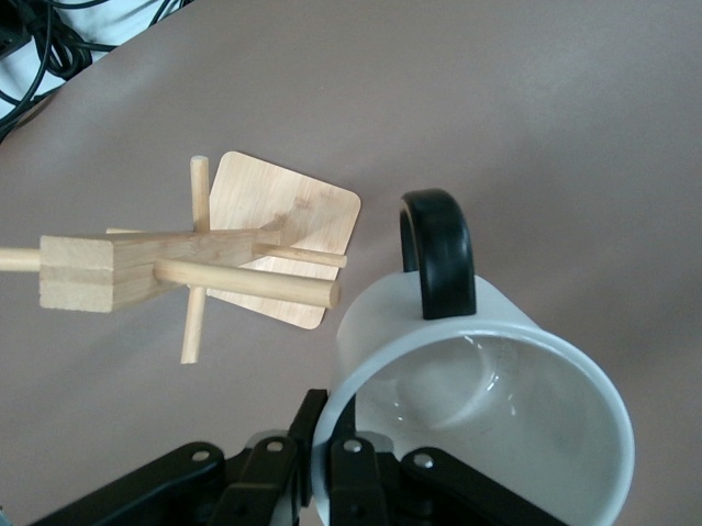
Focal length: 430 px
Query: Of the wooden rack at 110,271 and the cup at 482,416, which sits deeper in the scene?
Result: the cup
Query: So how far away from us is pixel 554,345 in this picture?
Result: roughly 4.7 inches
Query: dist the wooden rack at 110,271 to the cup at 482,416?
Result: roughly 6.6 inches
